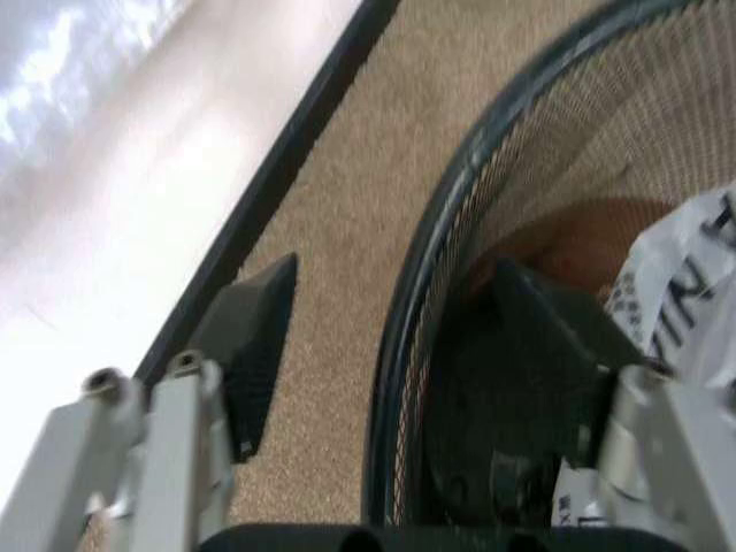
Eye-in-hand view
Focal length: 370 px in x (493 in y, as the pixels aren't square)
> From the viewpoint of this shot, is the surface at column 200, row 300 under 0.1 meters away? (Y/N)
N
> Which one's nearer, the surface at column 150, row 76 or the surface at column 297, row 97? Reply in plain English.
Checking the surface at column 150, row 76 against the surface at column 297, row 97, the one with less depth is the surface at column 150, row 76.
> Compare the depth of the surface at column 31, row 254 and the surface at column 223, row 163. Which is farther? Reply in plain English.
Comparing the surface at column 223, row 163 and the surface at column 31, row 254, the more distant object is the surface at column 223, row 163.
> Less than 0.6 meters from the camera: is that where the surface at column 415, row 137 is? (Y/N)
Y
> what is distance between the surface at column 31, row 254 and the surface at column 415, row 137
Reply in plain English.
The distance of the surface at column 31, row 254 from the surface at column 415, row 137 is about 0.322 meters.
